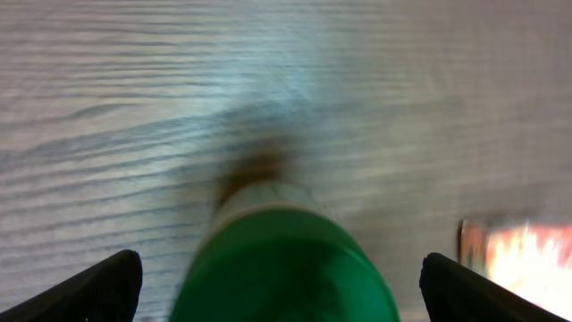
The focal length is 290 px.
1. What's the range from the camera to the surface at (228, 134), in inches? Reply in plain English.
6.0 in from the camera.
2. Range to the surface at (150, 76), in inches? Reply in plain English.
5.8 in.
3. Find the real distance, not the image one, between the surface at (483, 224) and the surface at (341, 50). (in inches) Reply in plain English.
The distance is about 5.0 in.
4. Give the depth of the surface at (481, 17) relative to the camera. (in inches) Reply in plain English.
6.2 in from the camera.
